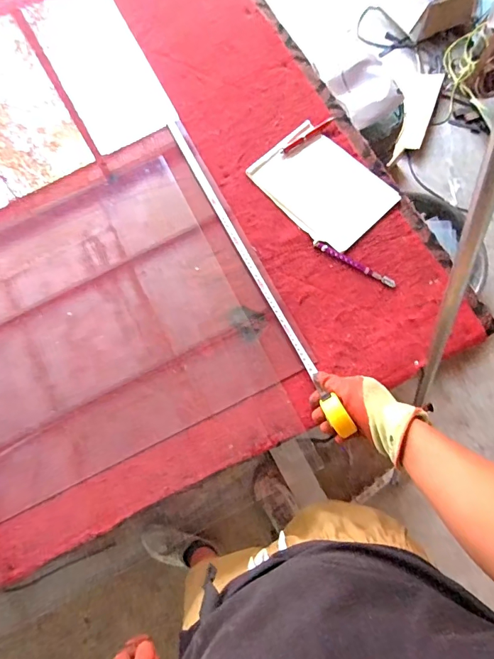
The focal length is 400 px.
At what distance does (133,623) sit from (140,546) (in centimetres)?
23.5

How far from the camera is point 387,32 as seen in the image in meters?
2.200

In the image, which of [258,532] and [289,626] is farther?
[258,532]

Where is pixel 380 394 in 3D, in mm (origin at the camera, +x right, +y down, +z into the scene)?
(202, 98, 605)

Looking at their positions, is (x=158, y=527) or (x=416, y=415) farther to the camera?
(x=158, y=527)

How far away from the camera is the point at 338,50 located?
205.2 centimetres

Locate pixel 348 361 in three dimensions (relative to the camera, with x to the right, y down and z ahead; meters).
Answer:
(0.177, 0.056, 0.695)

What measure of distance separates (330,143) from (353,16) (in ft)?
6.697

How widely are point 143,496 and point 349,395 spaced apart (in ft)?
1.200

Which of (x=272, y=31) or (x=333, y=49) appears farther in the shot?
(x=333, y=49)

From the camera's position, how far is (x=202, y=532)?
133.0 cm

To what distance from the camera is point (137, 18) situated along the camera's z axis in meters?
0.898

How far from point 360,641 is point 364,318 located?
20.24 inches

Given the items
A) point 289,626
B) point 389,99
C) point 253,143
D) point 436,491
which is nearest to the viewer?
point 289,626

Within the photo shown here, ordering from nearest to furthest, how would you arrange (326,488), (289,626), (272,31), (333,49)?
(289,626) < (272,31) < (326,488) < (333,49)

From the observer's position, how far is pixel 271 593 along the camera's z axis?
356mm

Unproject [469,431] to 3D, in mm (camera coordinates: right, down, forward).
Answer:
(850, 389, 1526)

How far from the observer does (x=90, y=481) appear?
25.52 inches

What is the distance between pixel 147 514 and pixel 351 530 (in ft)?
3.018

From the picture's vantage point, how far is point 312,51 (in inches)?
81.45

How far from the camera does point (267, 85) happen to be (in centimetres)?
88.2

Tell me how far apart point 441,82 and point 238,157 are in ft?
5.951

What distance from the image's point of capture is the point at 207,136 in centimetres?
83.9
